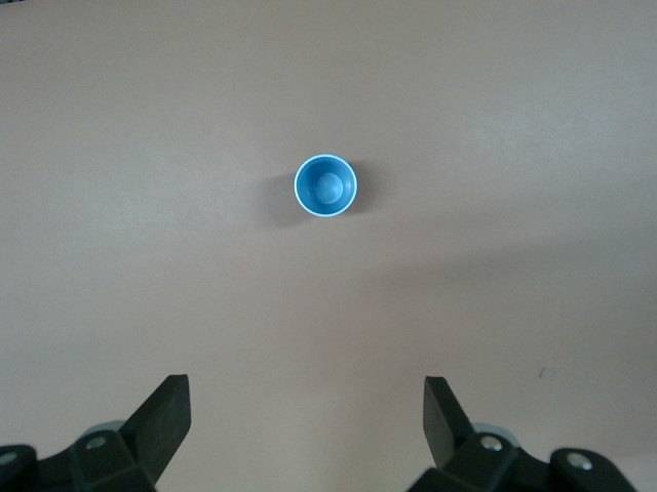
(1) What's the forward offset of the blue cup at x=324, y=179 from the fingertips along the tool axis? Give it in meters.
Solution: Still 0.430 m.
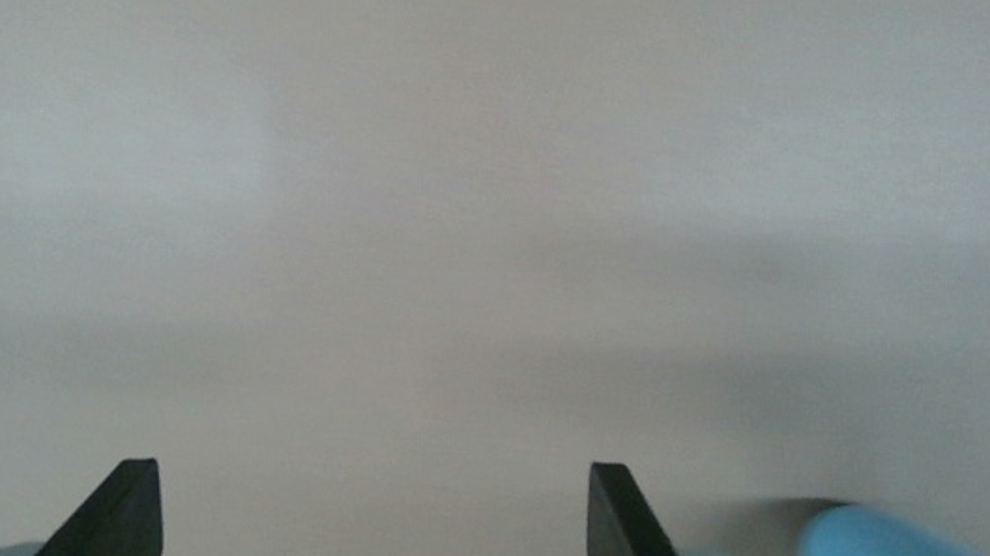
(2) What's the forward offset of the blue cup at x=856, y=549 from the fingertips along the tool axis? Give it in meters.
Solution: Still 0.192 m.
